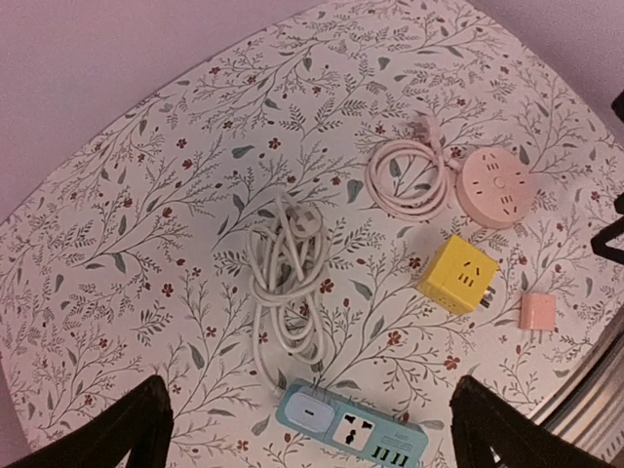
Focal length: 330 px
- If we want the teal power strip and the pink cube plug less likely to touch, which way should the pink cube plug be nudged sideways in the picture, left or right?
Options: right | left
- right
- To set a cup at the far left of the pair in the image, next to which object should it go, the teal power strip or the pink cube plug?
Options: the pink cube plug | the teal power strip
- the teal power strip
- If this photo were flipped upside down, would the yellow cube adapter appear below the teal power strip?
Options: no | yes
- yes
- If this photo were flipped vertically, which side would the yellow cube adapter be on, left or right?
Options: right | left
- right
